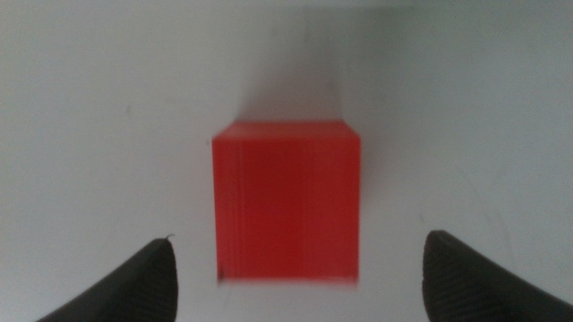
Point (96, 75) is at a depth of 171 mm.
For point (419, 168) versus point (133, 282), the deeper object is point (419, 168).
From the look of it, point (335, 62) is 170 mm from the camera.
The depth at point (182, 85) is 172 mm.
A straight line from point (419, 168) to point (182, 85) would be 109 mm long.
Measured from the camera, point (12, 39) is 168 mm away.
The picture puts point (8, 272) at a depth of 190 mm.
